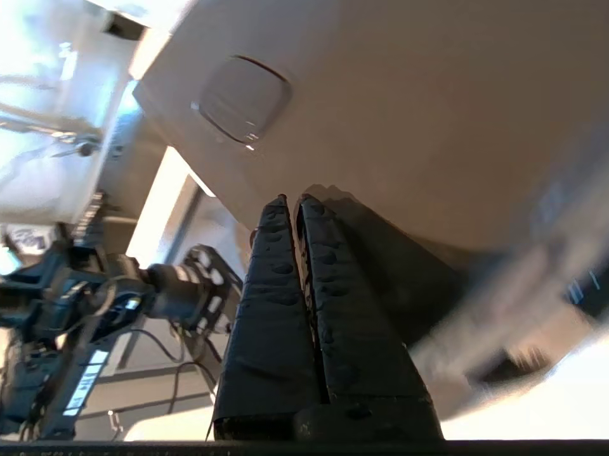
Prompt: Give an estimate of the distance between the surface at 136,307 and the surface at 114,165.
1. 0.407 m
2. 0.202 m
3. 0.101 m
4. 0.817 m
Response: 4

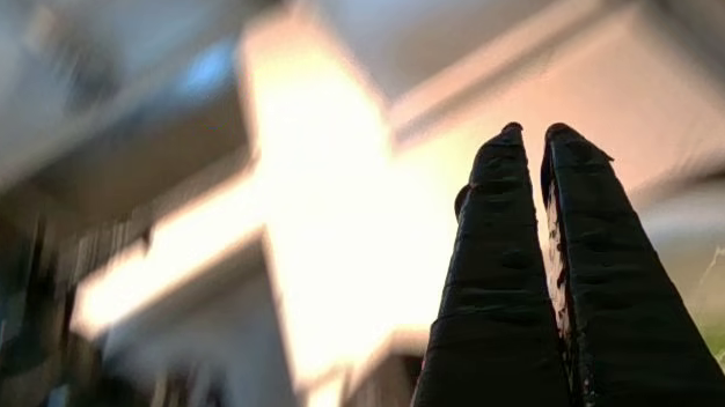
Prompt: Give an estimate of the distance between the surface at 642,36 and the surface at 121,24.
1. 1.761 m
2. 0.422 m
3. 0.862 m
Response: 3

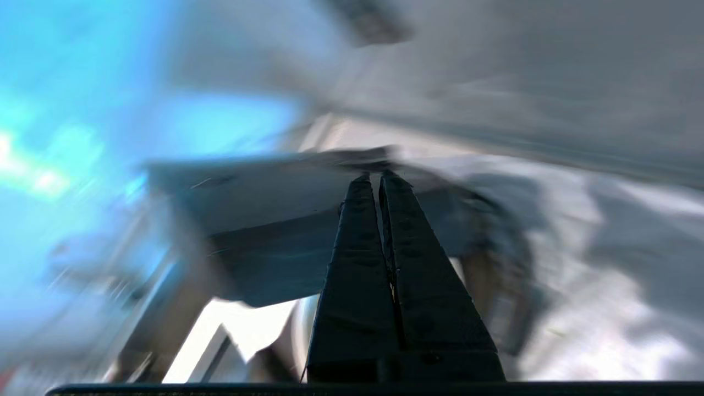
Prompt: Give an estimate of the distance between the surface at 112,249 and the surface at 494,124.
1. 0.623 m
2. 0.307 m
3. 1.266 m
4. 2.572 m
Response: 3

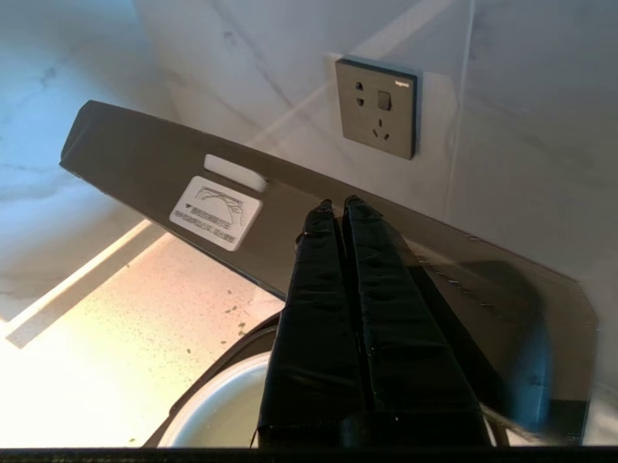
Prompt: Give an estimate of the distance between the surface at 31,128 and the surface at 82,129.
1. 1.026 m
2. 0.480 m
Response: 2

